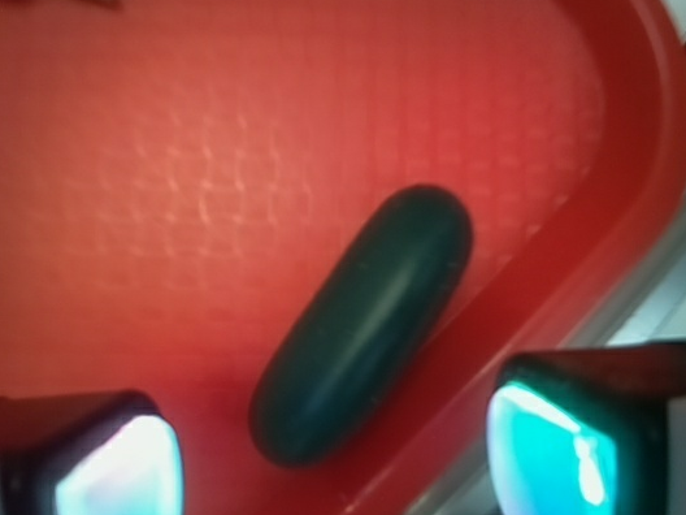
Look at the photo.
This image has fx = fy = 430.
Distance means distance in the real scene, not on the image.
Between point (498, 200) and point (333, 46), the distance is 0.066 meters.
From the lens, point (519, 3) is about 0.128 meters away.
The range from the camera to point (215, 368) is 0.118 meters.
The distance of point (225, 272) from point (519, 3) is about 0.120 meters.
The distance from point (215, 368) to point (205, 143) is 0.063 meters.
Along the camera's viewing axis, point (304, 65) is 0.124 meters out.
